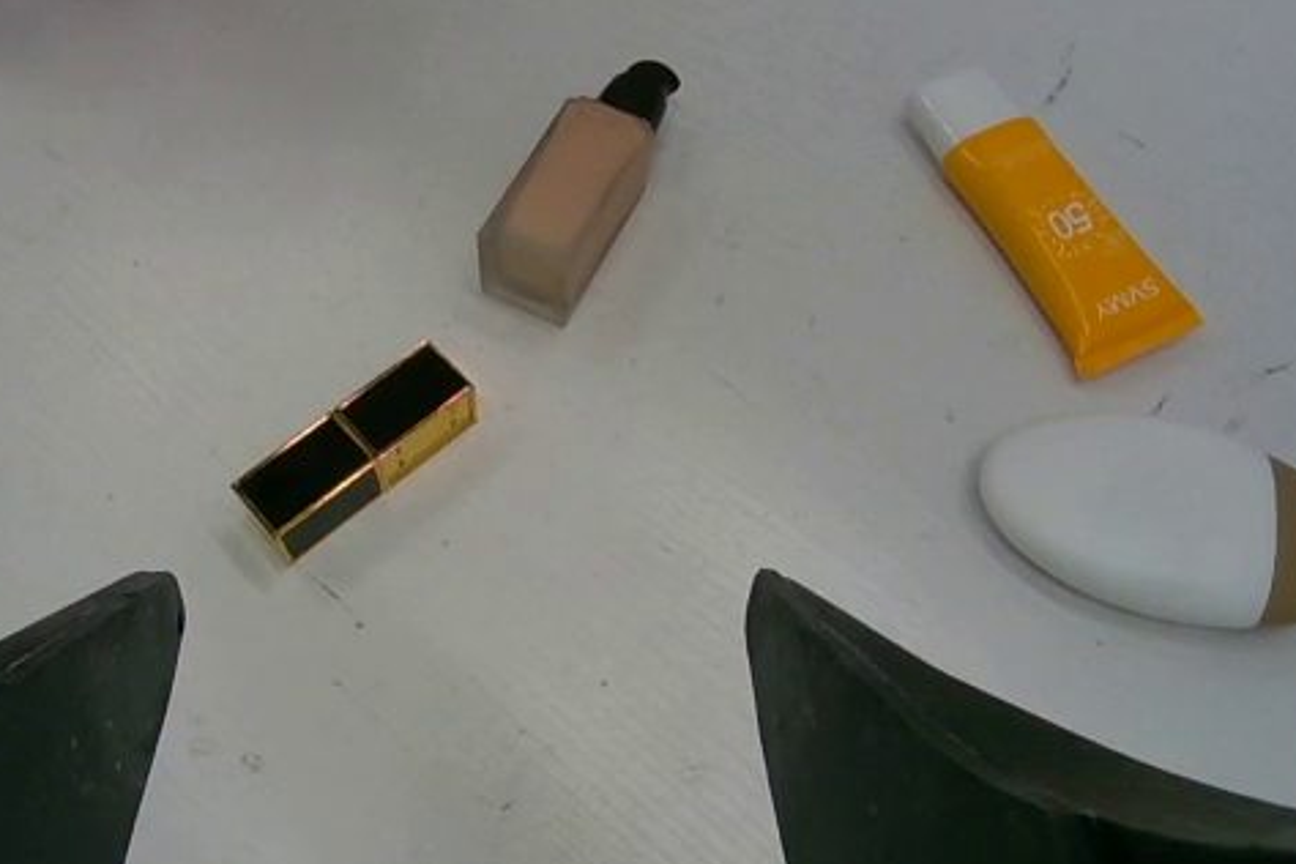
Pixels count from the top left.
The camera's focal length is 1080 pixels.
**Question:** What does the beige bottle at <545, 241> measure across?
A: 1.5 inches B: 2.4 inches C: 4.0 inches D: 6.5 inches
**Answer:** A

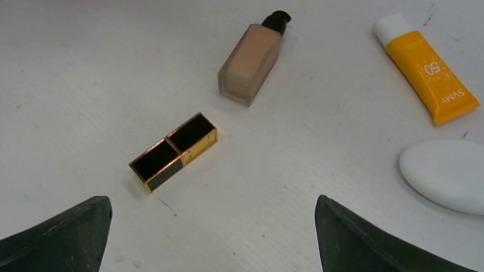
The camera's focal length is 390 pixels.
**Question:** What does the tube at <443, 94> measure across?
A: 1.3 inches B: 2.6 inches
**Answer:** A

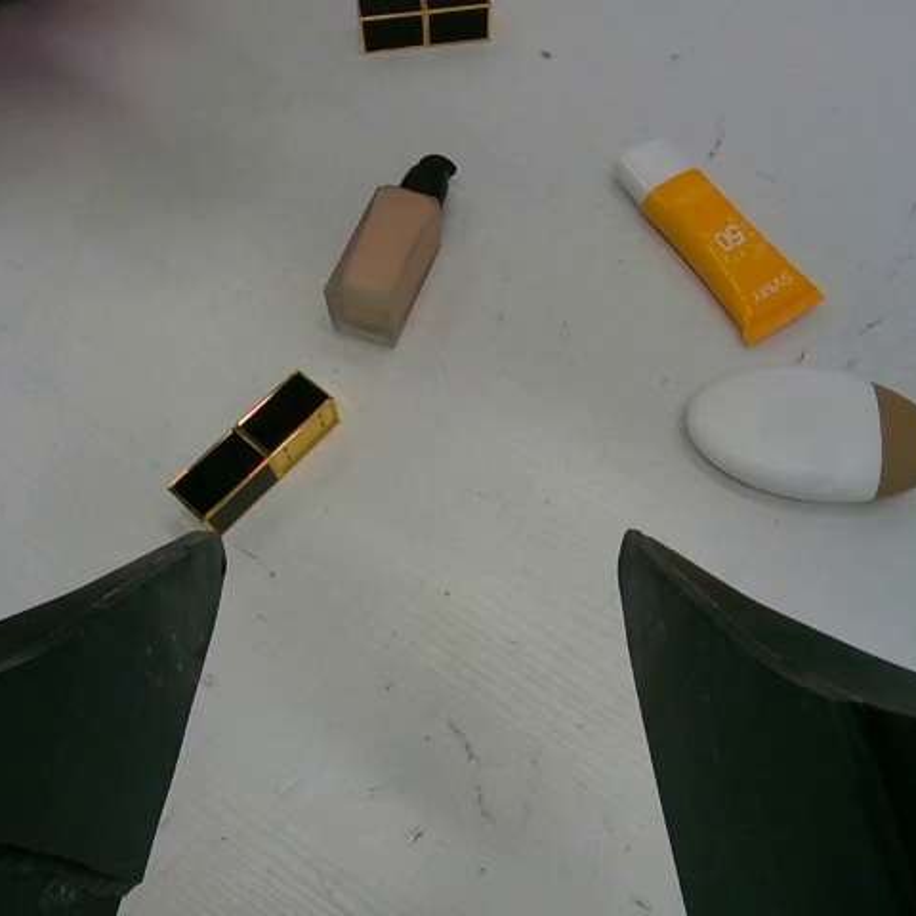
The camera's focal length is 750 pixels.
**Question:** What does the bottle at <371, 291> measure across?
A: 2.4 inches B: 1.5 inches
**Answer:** B

